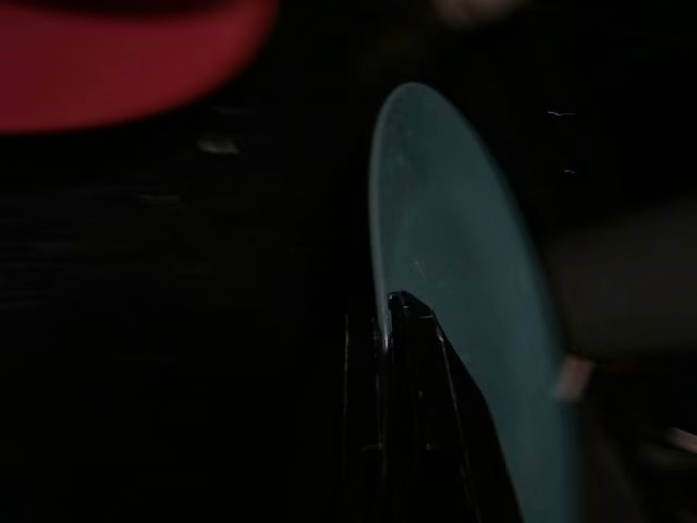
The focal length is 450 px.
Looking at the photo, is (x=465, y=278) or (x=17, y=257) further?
(x=465, y=278)

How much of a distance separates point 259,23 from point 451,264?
0.377ft

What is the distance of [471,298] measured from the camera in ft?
0.647

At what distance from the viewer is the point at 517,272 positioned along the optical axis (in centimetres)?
24.6

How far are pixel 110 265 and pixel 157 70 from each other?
0.160ft

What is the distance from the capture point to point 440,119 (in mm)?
189

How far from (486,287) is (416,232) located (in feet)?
0.218

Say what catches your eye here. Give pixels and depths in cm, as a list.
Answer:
- plate (457,283): 19.0 cm

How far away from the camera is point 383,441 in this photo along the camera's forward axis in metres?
0.066

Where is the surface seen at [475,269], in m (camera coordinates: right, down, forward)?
(0.057, 0.007, 0.207)

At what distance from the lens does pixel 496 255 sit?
230 mm

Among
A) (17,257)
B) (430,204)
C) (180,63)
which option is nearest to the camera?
(17,257)

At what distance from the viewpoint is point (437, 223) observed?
0.184 meters

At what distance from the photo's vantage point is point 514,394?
0.211 m

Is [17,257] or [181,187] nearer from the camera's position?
[17,257]

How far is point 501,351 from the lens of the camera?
211 mm

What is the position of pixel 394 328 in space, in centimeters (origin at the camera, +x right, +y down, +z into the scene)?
(0.8, 1.4, 8.8)
